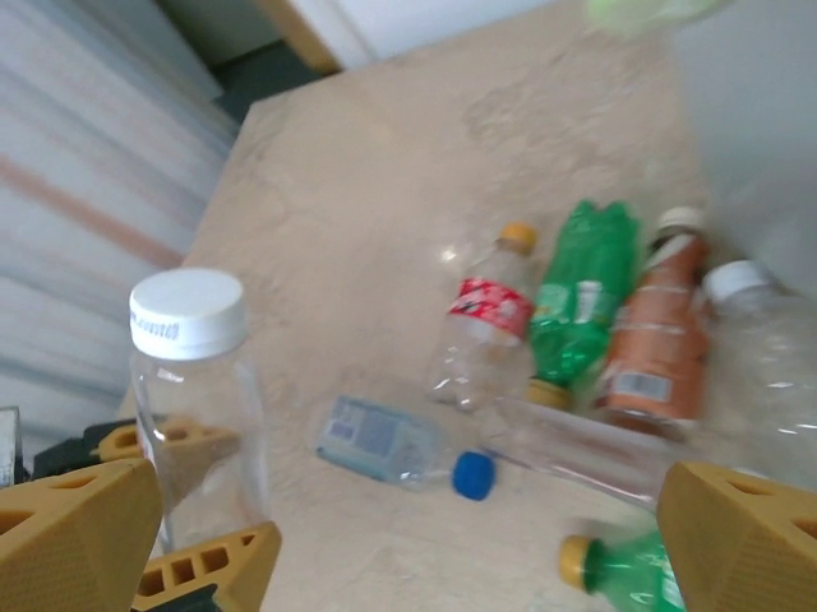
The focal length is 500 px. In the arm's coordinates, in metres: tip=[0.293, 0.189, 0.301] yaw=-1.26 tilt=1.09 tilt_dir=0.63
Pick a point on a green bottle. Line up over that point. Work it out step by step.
Green bottle: pixel (631, 573)
Where the gripper would land: (641, 559)
Gap right in the picture ≈ -0.007 m
Gap up in the picture ≈ -0.006 m
Picture right, in the arm's axes = (cos(yaw), sin(yaw)) = (cos(-1.26), sin(-1.26)) = (0.306, -0.952)
Picture up, in the arm's axes = (-sin(yaw), cos(yaw)) = (0.952, 0.306)
Move = gap right × picture right + gap up × picture up = -0.007 × (0.306, -0.952) + (-0.006) × (0.952, 0.306) = (-0.008, 0.005) m
Target = tip + move = (0.293, 0.189) + (-0.008, 0.005) = (0.285, 0.194) m
Distance to move = √((-0.008)² + 0.005²) = 0.009 m
Lined up to begin with (within 0.02 m)? 0.009 < 0.02, so yes
